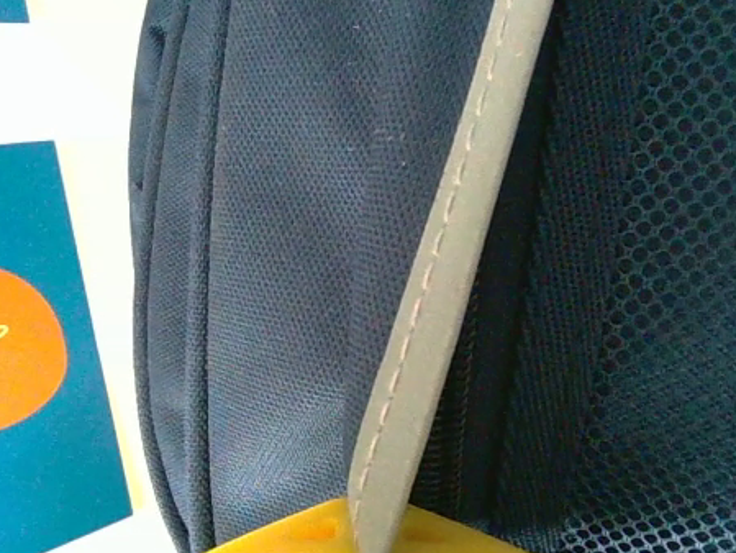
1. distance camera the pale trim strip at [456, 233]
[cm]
7.1cm
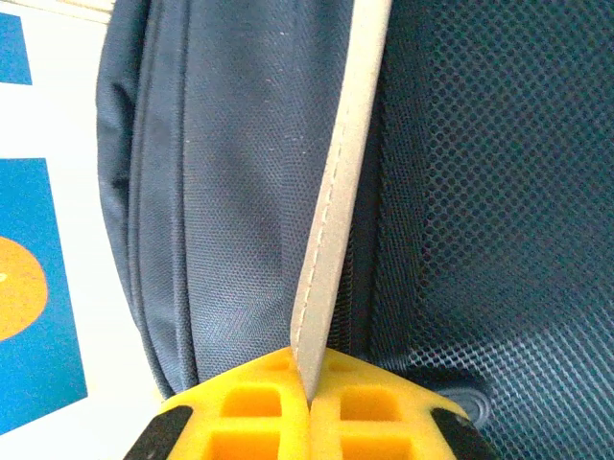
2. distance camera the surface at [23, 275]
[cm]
57.6cm
